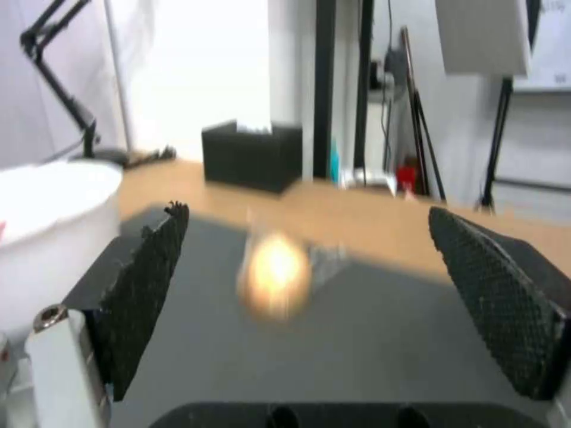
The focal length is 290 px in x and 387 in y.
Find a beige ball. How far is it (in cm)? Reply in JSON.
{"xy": [276, 284], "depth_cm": 30.7}
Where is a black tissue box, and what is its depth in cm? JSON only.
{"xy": [262, 161], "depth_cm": 59.7}
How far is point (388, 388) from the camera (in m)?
0.253
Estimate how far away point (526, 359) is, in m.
0.076
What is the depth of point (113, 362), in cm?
7.5
